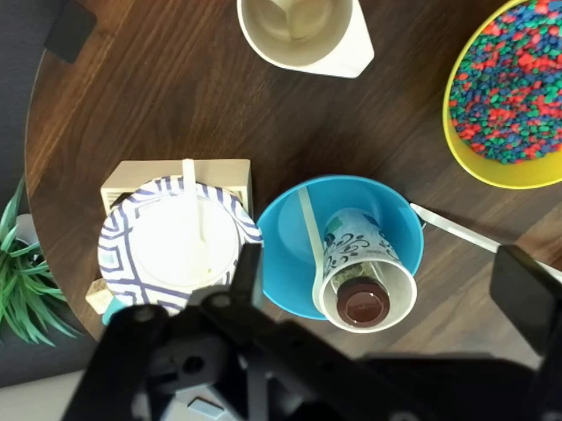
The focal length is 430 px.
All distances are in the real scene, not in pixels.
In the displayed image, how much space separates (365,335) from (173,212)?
1.058 feet

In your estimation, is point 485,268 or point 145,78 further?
point 485,268

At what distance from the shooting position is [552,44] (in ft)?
1.192

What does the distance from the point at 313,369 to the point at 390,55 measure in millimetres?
373

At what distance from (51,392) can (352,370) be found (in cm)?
151.6

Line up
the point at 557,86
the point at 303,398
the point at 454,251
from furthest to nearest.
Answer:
1. the point at 454,251
2. the point at 557,86
3. the point at 303,398

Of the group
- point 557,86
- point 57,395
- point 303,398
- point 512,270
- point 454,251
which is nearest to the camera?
point 303,398

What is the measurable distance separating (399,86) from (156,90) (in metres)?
0.233

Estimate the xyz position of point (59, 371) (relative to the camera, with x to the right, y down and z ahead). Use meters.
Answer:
(-0.664, 0.485, 1.313)

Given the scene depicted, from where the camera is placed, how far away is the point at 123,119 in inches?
16.77

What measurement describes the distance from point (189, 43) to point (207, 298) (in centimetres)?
33.3

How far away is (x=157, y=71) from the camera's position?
15.87 inches

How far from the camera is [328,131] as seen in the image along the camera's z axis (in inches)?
17.11

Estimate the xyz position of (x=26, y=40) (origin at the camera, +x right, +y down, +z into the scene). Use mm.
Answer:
(-566, -379, 980)

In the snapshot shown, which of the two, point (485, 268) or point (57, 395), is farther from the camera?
point (57, 395)

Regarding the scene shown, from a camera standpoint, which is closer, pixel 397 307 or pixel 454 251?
pixel 397 307

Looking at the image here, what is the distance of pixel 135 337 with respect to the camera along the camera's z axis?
0.099 metres

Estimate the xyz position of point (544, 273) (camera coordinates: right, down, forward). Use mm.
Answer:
(80, 19, 128)

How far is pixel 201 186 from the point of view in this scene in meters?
0.383

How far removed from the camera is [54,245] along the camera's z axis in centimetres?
49.9

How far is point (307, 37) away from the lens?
0.377m

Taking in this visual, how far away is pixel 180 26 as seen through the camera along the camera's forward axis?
384mm

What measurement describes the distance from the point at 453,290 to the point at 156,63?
17.26 inches
